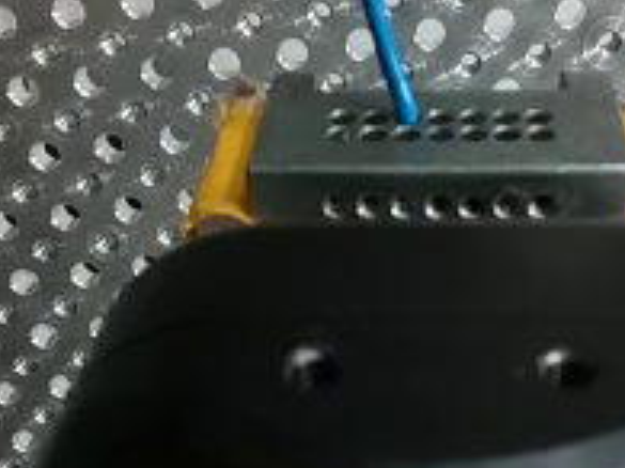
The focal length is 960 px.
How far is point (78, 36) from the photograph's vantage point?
28.8 cm

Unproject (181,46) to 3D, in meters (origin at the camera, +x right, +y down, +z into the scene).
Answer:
(-0.037, -0.054, 0.286)

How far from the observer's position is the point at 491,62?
278 mm

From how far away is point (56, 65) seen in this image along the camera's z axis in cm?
29.1

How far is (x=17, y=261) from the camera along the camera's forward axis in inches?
12.35

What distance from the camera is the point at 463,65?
0.281m

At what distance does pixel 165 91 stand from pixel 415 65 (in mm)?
74

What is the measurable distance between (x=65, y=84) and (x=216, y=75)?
0.044m

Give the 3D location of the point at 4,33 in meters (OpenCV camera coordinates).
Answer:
(-0.087, -0.057, 0.290)

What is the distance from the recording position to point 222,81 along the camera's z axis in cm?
28.8

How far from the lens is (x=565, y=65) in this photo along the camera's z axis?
277 mm

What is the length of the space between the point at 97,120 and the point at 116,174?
0.017m

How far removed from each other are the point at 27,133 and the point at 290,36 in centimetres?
8.5

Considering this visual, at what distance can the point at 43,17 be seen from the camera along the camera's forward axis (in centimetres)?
28.7

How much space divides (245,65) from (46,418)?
0.141 metres

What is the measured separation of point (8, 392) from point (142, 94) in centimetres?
11.6

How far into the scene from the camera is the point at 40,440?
338 mm

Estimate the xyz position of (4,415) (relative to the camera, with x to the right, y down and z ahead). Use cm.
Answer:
(-10.4, 6.2, 33.4)
